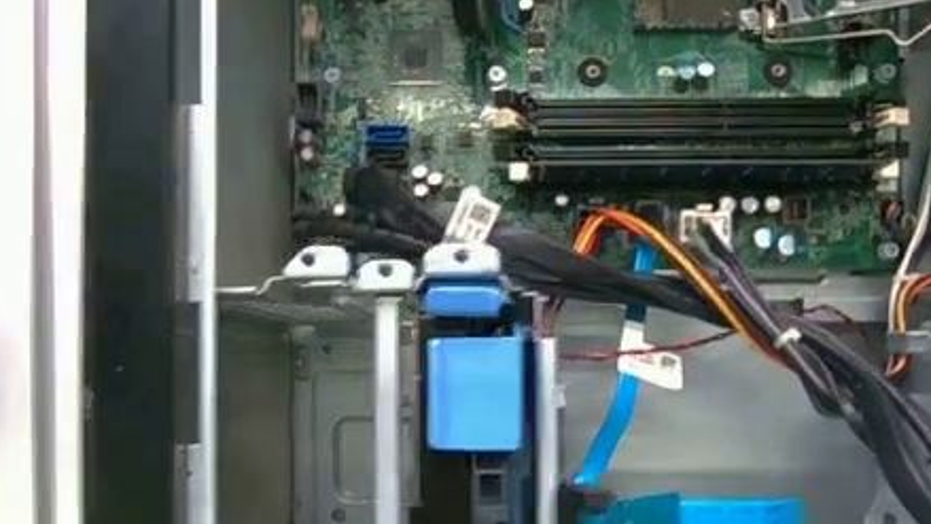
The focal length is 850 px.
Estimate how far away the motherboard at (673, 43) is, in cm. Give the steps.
True size ≈ 24.4 cm
Edge pixels: (299, 25), (901, 54)
Apparent size = √((901 - 299)² + (54 - 25)²) = 603 px
Distance from the camera = focal length · true size / apparent size = 850 · 24.4 / 603 = 34.4 cm
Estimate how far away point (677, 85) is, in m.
0.340
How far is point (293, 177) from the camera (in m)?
0.338
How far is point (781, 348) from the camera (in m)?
0.282
